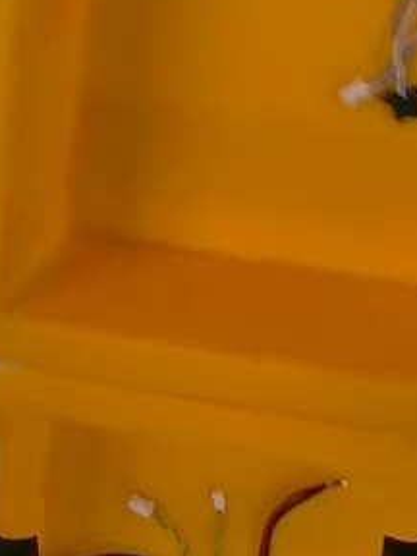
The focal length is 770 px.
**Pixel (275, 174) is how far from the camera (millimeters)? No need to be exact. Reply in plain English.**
The camera sees pixel (275, 174) at a depth of 259 millimeters.

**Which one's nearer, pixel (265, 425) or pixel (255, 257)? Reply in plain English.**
In the depth comparison of pixel (265, 425) and pixel (255, 257), the closer one is pixel (265, 425).

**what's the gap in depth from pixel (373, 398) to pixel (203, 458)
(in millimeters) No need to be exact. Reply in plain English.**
In this image, pixel (203, 458) is behind pixel (373, 398) by roughly 87 millimeters.

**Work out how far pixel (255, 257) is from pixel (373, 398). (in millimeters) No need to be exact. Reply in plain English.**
distance from pixel (255, 257) to pixel (373, 398) is roughly 74 millimeters

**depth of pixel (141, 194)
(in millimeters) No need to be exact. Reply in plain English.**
From where the picture was taken, pixel (141, 194) is about 266 millimeters away.

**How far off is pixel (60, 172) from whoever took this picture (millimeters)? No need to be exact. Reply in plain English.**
From the viewpoint of this photo, pixel (60, 172) is 255 millimeters away.

